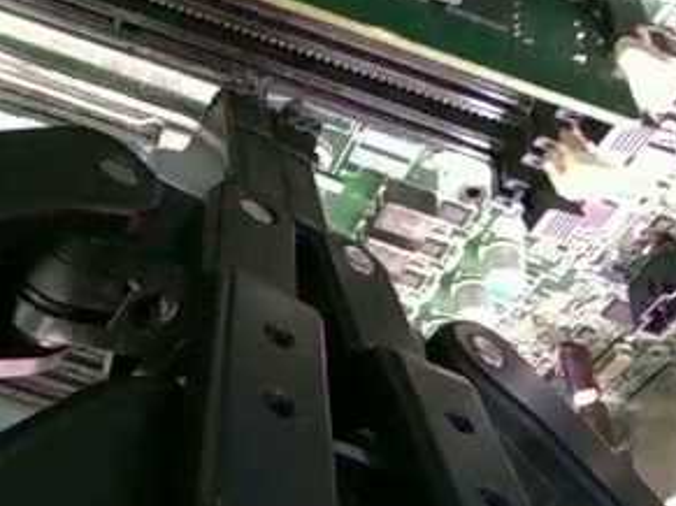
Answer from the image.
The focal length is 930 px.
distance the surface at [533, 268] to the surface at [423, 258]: 0.02 meters
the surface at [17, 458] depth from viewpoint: 0.07 meters
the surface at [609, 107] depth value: 0.13 meters
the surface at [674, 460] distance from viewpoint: 0.20 meters
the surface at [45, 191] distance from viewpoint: 0.10 meters
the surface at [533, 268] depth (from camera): 0.19 meters
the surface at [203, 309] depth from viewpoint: 0.09 meters
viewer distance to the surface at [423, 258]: 0.19 meters
